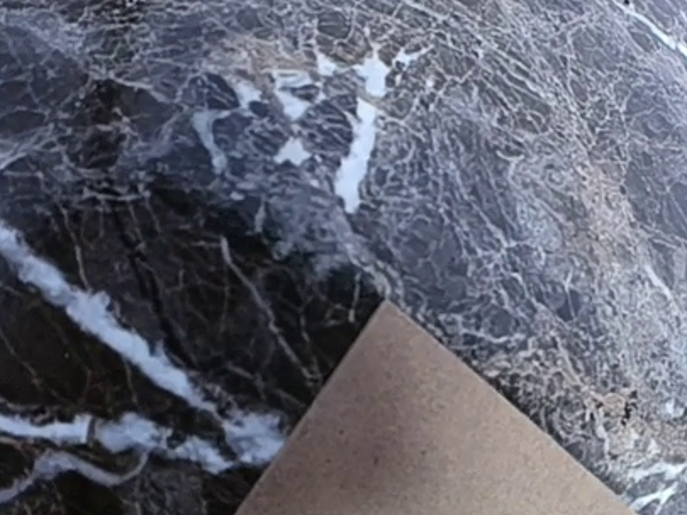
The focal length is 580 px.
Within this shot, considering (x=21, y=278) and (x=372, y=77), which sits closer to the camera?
(x=21, y=278)

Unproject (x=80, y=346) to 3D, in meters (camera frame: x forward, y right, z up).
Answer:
(0.095, -0.046, -0.015)

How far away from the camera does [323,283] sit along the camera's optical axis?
117mm

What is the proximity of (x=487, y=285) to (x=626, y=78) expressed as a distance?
0.333 ft

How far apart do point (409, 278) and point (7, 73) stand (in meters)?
0.094

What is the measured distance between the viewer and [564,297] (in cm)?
14.7

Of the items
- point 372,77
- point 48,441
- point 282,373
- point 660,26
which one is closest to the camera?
point 48,441

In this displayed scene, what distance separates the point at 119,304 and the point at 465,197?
82mm

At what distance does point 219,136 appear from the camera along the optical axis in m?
0.112

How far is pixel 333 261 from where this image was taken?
11.9cm

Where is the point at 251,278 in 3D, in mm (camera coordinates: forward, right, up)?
(111, -18, -4)

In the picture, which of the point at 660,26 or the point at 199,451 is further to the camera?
the point at 660,26

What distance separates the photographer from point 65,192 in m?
0.098

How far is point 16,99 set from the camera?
0.313 ft

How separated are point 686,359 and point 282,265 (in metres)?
0.143

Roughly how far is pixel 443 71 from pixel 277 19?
4.4 cm

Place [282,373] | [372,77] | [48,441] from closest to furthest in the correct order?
1. [48,441]
2. [282,373]
3. [372,77]

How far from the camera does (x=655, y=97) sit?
18.4 cm

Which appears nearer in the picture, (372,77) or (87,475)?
(87,475)

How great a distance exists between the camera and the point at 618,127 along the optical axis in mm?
170

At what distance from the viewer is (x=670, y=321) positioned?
0.168 metres

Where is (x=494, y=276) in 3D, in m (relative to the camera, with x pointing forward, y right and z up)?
(0.137, 0.036, -0.005)

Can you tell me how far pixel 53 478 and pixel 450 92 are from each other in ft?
0.404
